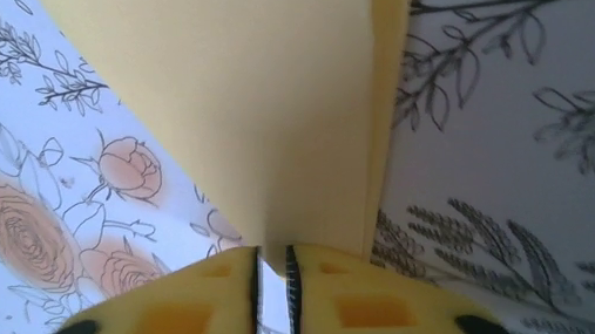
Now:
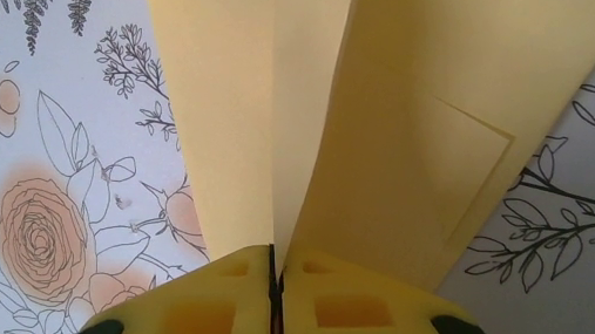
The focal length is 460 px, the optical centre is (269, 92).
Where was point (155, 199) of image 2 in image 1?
[89, 169]
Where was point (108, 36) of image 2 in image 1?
out of view
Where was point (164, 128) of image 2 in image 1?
[63, 98]
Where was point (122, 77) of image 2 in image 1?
[7, 66]
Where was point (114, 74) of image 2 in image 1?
out of view
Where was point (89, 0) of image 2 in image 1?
out of view
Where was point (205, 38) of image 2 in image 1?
out of view
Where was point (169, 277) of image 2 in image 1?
[135, 233]
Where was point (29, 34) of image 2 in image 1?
out of view
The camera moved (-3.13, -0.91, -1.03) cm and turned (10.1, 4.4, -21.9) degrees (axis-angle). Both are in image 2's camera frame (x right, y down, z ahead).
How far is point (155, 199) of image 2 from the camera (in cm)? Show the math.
Match in image 1: (89, 169)
Lens distortion: small
With the camera's turn undone = (89, 169) rotated by (-10.1, -4.4, 21.9) degrees = (8, 172)
Disparity in x = 8 - 155 = -147 px
Pixels from centre = 8 - 269 = -261 px
Depth = (focal length * move right - pixels from centre * move ahead) / disparity = (460 * (-3.13) - (-261) * (-1.03)) / (-147) = (-1439.8 - 268.83) / (-147) = -1708.63 / (-147) = 11.6 cm
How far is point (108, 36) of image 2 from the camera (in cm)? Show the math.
Match in image 1: out of view, so can't triangulate
Estimated depth ≈ 12.0 cm
